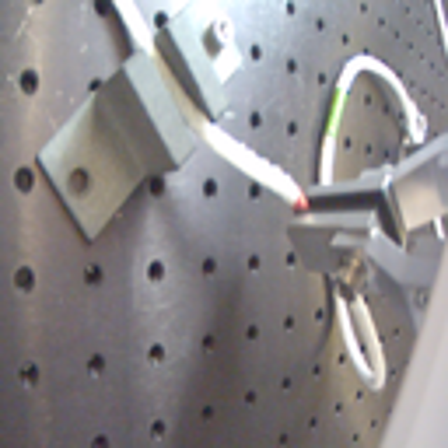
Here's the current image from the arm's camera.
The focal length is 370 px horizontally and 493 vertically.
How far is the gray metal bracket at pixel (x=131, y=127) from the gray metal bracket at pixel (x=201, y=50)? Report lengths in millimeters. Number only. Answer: 29
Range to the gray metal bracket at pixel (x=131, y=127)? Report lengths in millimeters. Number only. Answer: 115
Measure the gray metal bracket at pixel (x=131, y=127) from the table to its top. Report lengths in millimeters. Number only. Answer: 28
